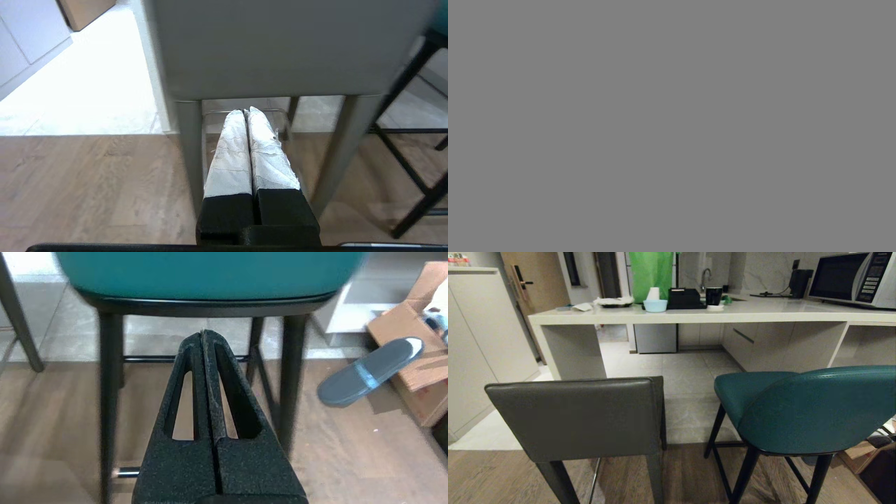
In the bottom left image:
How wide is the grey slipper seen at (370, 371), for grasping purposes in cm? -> Roughly 10.0 centimetres
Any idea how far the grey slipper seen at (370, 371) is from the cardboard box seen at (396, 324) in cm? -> Roughly 19.1 centimetres
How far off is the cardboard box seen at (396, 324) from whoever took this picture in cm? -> Roughly 99.2 centimetres
